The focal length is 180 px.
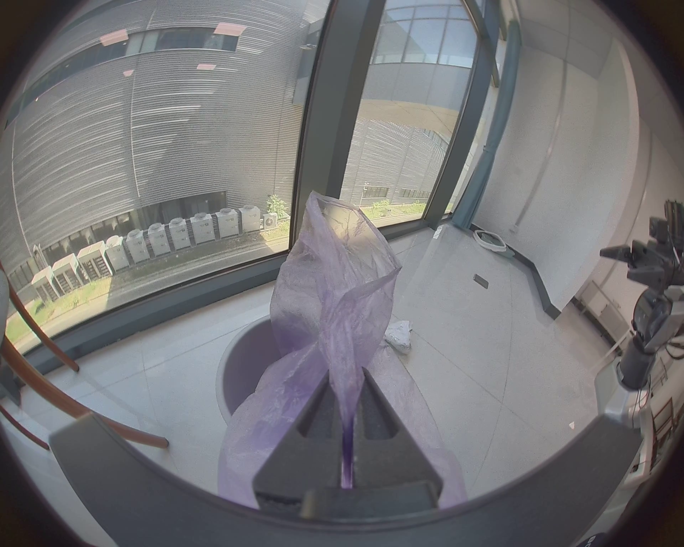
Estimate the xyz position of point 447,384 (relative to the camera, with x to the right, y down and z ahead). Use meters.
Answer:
(0.334, 0.348, 0.479)

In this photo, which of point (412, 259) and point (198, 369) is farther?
point (412, 259)

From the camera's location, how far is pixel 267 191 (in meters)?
0.571

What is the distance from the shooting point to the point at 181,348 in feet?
1.296

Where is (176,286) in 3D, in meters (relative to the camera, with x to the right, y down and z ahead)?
(-0.547, 0.040, 0.488)

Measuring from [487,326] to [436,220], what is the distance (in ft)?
3.964

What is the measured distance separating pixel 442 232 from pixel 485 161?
1.043m

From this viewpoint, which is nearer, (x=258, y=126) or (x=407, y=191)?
(x=258, y=126)

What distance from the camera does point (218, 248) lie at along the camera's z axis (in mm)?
558

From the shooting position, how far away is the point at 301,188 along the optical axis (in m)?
0.595

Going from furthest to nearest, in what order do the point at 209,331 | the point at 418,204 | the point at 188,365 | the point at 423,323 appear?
the point at 418,204 → the point at 423,323 → the point at 209,331 → the point at 188,365

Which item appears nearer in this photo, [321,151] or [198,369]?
[198,369]

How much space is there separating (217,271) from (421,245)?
126.4 centimetres

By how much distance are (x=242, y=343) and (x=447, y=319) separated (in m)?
0.769

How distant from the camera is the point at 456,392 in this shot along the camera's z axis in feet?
1.501

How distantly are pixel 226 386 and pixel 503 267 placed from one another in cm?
215.3

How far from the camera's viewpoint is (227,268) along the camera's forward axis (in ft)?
2.010

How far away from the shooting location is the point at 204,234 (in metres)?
0.499

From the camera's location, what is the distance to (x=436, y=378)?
49.5 centimetres

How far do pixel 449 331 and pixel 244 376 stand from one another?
0.718 m

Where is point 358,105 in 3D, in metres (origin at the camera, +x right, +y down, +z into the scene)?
(0.047, -0.469, 0.403)

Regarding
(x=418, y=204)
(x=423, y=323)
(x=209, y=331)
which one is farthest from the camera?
(x=418, y=204)

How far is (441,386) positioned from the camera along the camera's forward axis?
47.3 cm
